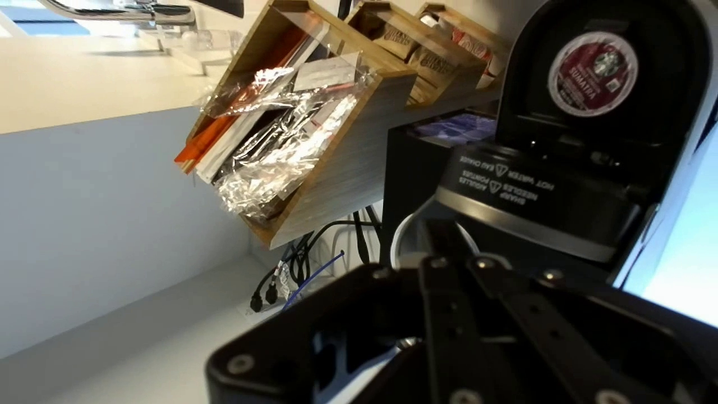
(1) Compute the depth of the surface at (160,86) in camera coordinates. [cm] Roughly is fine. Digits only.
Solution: 89
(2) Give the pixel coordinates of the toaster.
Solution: no toaster in this image
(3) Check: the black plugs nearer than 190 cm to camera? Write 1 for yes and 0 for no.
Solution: 1
